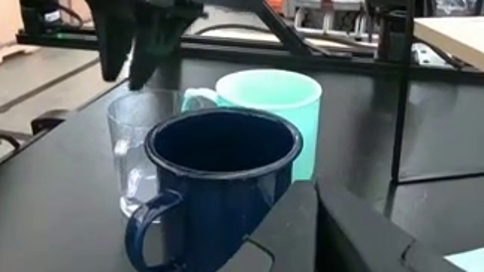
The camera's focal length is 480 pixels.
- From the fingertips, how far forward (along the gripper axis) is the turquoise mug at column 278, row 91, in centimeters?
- about 31.4 cm
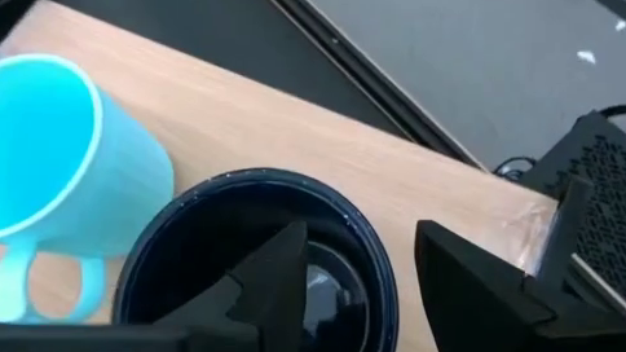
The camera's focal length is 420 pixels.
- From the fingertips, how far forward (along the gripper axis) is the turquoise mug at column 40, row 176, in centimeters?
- about 10.3 cm
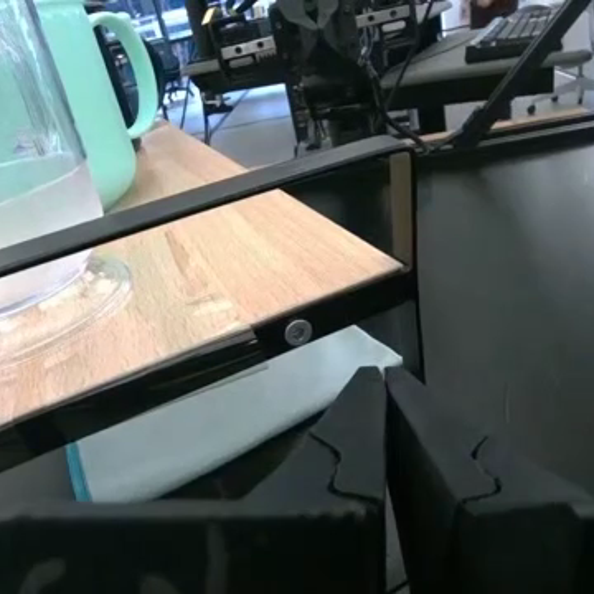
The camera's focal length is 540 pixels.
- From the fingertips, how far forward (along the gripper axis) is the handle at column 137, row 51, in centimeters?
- about 21.1 cm
